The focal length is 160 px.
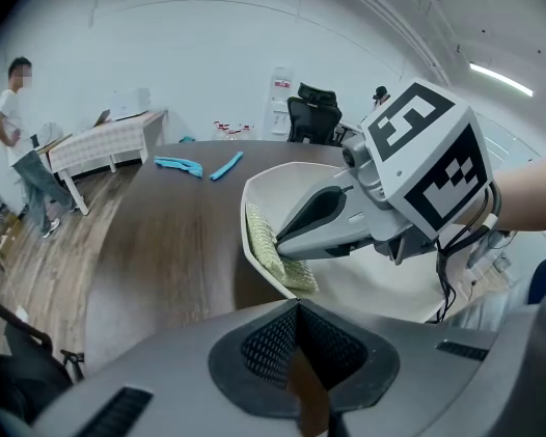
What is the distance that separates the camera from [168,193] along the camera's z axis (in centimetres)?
32.8

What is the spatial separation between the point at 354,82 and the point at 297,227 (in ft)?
11.558

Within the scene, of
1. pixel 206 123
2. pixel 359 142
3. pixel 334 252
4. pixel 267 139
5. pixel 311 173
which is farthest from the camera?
pixel 267 139

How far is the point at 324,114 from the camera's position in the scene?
1313 millimetres

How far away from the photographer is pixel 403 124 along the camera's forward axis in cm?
6.7

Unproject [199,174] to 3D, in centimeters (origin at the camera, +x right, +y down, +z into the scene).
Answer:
(-18.7, -11.0, 38.3)

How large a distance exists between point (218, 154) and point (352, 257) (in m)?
0.504

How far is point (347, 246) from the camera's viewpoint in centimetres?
12.7

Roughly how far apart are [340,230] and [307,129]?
1724 mm

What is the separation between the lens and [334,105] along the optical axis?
1220mm

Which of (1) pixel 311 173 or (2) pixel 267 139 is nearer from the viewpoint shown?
(1) pixel 311 173

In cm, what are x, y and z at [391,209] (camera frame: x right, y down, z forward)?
(7.9, -0.7, 8.7)

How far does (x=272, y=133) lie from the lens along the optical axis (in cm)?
229.8

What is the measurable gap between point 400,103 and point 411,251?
114mm

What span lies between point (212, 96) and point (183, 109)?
44.0 centimetres

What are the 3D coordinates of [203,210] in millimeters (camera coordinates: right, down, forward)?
(-135, -17, 302)

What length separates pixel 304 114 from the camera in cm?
139.0

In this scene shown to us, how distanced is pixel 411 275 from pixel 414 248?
15.1 cm

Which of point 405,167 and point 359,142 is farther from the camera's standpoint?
point 359,142

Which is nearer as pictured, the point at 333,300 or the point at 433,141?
the point at 433,141

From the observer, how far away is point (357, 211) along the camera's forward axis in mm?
114

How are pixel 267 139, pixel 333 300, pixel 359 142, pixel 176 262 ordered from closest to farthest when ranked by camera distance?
pixel 359 142
pixel 333 300
pixel 176 262
pixel 267 139

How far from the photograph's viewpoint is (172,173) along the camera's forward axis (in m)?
0.390
